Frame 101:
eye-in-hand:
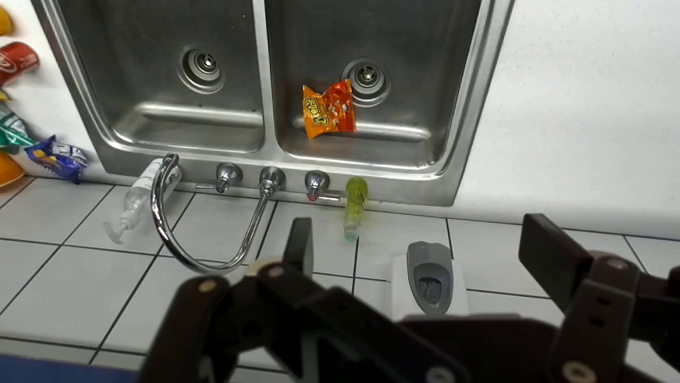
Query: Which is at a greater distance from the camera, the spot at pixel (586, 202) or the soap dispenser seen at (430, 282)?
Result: spot at pixel (586, 202)
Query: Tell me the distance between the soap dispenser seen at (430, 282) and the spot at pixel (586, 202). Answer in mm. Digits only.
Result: 451
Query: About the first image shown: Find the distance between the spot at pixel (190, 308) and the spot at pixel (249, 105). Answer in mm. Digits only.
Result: 876
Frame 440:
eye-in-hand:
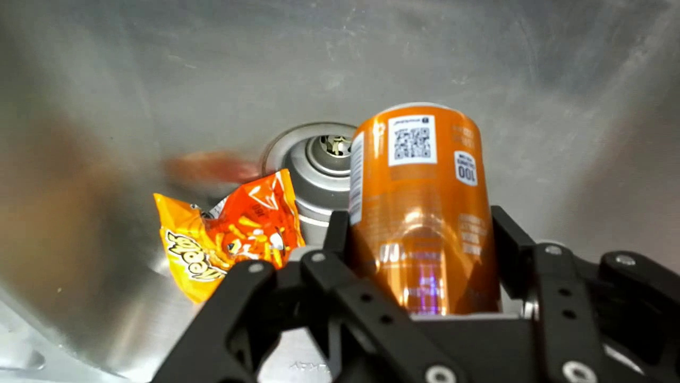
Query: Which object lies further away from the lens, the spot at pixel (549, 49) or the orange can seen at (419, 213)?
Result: spot at pixel (549, 49)
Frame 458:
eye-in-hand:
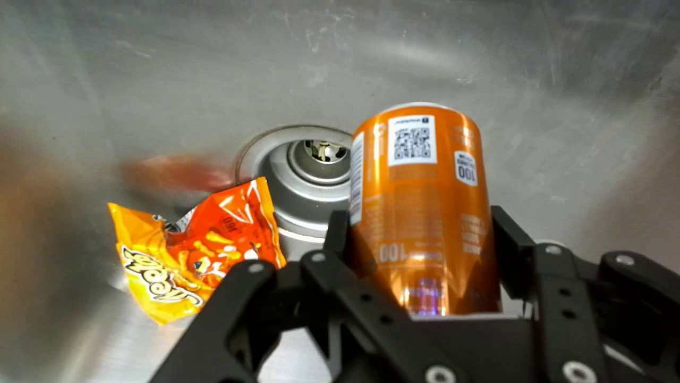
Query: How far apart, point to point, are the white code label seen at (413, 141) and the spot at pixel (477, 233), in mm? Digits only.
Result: 40
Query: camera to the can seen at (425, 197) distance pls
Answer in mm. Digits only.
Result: 134
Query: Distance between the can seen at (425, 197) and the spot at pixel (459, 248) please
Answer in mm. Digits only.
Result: 20
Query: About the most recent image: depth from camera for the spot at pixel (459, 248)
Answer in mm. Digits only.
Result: 128
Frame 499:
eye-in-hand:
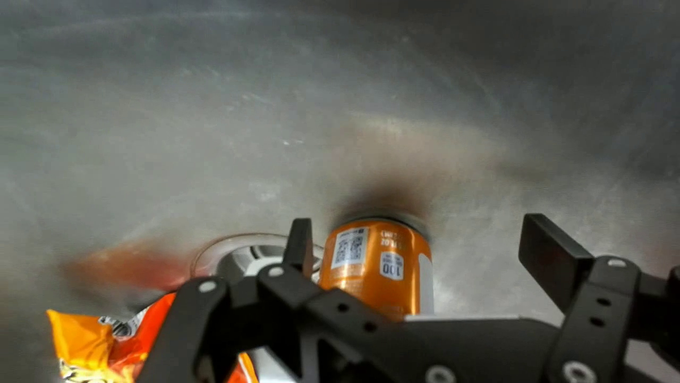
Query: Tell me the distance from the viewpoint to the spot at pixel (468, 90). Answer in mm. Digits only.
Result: 143
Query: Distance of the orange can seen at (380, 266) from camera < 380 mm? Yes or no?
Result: Yes.
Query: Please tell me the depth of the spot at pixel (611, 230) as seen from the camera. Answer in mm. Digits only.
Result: 174
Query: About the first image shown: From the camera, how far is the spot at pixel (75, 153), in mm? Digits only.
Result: 879
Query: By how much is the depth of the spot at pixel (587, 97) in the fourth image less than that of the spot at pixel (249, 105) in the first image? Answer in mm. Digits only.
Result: 784
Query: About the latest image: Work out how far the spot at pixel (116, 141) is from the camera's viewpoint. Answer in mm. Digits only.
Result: 172
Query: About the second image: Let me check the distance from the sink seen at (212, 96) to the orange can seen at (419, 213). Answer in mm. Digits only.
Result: 186
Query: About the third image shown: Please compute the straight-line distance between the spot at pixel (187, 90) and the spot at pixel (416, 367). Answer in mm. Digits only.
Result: 199
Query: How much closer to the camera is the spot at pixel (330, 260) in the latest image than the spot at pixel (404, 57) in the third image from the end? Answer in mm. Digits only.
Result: 45
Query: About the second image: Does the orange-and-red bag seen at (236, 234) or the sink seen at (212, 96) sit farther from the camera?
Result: orange-and-red bag
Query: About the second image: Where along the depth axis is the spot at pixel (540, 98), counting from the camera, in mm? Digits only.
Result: 242
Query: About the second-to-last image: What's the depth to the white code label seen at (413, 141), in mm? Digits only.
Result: 145
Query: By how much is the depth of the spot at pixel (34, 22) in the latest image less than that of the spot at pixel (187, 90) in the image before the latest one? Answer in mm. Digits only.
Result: 85
